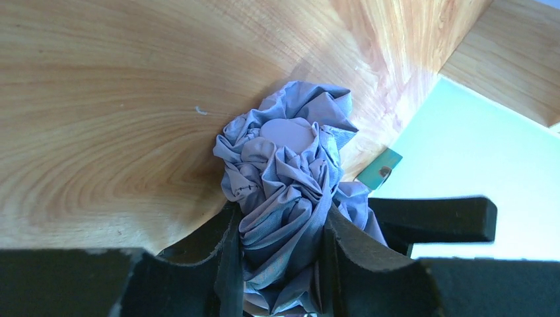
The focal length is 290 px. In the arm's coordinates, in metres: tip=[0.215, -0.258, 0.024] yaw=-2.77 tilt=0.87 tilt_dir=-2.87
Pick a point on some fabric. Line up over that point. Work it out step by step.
Fabric: at (284, 186)
Going straight down, the gripper lands at: (252, 171)
Error right in the picture ≈ -0.013 m (as if seen from straight overhead; perspective puts the point's pixel right of the landing spot)
Error up in the picture ≈ 0.041 m (as if seen from straight overhead; perspective puts the point's pixel below the landing spot)
Picture right, in the arm's axes = (cos(yaw), sin(yaw)) = (cos(-2.77), sin(-2.77)) = (-0.932, -0.363)
Picture up, in the arm's axes = (-sin(yaw), cos(yaw)) = (0.363, -0.932)
Move = error right × picture right + error up × picture up = -0.013 × (-0.932, -0.363) + 0.041 × (0.363, -0.932) = (0.027, -0.033) m
New position = tip + move = (0.215, -0.258) + (0.027, -0.033) = (0.242, -0.291) m
Distance to move = √(0.027² + (-0.033)²) = 0.043 m
Lined up to begin with (within 0.02 m)? 0.043 ≥ 0.02, so no
